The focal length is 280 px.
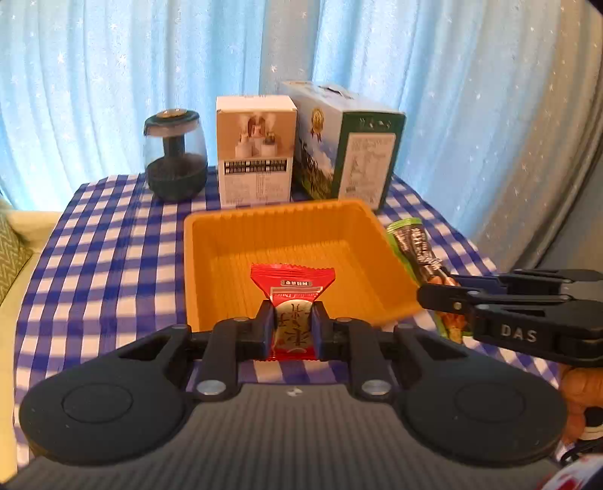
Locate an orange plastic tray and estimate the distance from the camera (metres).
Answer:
(211, 241), 0.388 metres

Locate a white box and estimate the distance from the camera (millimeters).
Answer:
(256, 151), 461 millimeters

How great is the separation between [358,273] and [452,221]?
28.66 inches

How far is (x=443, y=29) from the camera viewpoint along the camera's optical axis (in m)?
0.534

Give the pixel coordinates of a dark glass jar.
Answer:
(175,155)

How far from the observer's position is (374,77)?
61.3 cm

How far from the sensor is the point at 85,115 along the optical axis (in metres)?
0.630

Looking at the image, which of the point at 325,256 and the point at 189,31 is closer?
the point at 325,256

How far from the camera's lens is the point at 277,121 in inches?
17.16

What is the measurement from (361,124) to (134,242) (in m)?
0.408

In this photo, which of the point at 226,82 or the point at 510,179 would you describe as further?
the point at 510,179

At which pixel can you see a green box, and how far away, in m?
(347, 143), 0.406 m

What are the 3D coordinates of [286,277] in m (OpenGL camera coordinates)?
(-0.004, -0.022, -0.163)

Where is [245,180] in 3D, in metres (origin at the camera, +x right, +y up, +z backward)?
(-0.087, 0.104, -0.492)

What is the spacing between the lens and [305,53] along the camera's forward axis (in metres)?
0.541

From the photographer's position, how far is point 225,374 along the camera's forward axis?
0.065 m

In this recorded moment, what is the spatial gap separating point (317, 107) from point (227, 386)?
0.453 metres

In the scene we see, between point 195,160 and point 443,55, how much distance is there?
2.353 feet

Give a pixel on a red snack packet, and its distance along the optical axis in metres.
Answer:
(292, 287), 0.157 metres

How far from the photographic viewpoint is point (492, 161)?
79.7 cm

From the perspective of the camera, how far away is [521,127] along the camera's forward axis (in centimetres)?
72.0

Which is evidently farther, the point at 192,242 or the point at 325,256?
the point at 325,256
